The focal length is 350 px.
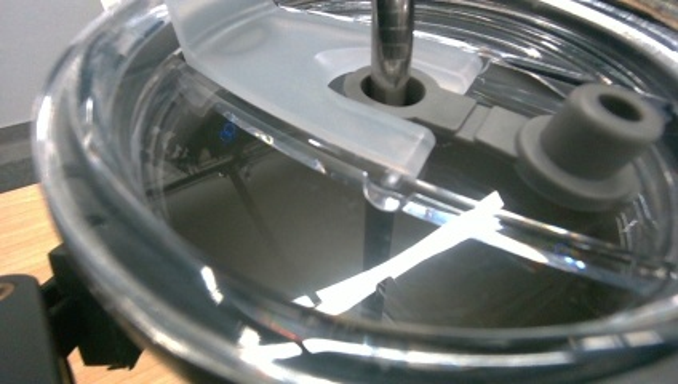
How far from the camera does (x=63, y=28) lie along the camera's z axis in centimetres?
132.2

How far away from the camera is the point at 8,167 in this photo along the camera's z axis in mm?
1318

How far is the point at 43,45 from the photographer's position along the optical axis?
1326 mm

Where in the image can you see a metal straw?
(392, 31)

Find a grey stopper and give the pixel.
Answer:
[590, 136]

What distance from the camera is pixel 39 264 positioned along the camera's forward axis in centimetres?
31.8

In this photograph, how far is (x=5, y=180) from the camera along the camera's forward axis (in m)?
1.272

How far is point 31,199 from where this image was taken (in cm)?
37.4
